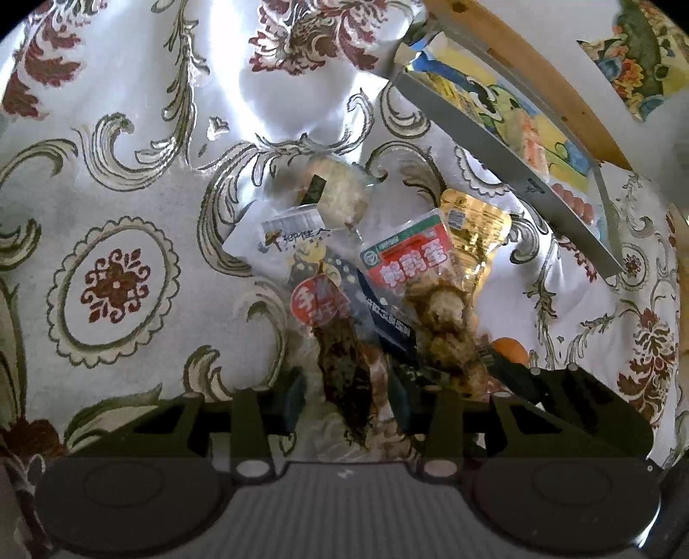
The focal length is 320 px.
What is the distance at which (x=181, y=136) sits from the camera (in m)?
0.150

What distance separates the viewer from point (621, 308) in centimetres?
32.9

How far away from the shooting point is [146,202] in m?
0.146

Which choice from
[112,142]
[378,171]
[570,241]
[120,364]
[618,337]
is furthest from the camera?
[618,337]

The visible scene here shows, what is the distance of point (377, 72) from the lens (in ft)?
0.779

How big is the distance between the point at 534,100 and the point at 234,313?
519 millimetres

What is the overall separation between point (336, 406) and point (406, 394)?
49 millimetres

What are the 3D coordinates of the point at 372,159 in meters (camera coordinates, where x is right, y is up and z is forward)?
(0.018, 0.102, 0.218)

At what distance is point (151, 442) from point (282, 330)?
0.101 meters

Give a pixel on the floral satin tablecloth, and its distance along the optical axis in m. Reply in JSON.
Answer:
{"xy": [129, 172], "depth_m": 0.140}

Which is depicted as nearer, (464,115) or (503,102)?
(464,115)

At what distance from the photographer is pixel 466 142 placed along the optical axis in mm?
250

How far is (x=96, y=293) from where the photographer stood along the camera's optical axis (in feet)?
0.376

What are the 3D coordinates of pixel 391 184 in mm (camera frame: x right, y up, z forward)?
(33, 85, 226)

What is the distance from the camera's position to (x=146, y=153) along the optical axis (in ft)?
0.478

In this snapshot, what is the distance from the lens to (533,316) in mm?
285

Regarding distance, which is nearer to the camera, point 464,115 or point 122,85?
point 122,85

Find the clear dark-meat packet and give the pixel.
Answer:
[340, 344]

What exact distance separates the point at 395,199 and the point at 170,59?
0.194 metres
